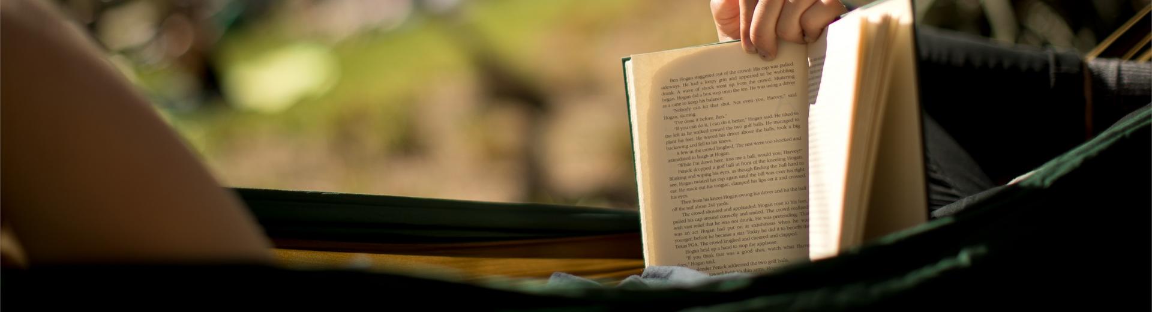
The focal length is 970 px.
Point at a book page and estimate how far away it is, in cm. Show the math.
Position in the image: (722, 158)
Endpoints: (713, 45), (732, 270)
Span in pixels = √((732 - 713)² + (270 - 45)²) = 226 px
True span ≈ 15.5 cm
Distance = focal length · true span / span in pixels = 970 · 15.5 / 226 = 66.5 cm
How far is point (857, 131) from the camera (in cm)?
55.7
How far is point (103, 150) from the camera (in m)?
0.434
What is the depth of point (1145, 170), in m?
0.527
